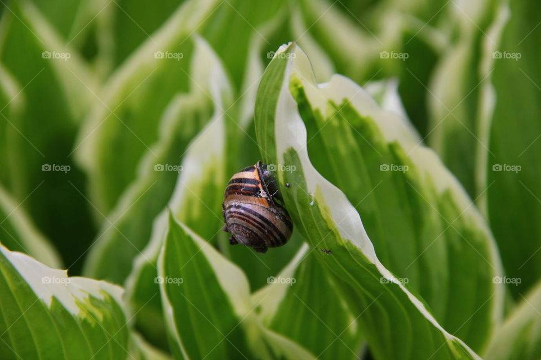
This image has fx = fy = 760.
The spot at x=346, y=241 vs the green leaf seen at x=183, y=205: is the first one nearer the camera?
Yes.
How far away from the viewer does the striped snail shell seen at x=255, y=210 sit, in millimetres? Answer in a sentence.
The depth of the striped snail shell seen at x=255, y=210 is 178 millimetres.
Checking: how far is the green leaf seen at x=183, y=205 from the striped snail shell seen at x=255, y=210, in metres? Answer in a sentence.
From the green leaf seen at x=183, y=205 to the striped snail shell seen at x=255, y=210 it is 0.030 metres.
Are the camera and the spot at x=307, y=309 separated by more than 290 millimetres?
No.
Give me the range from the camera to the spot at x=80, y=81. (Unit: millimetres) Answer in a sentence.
From where the picture was taken, the spot at x=80, y=81 is about 245 millimetres away.
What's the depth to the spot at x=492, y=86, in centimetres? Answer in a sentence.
Seen from the camera, the spot at x=492, y=86 lies at a depth of 21.6 centimetres.
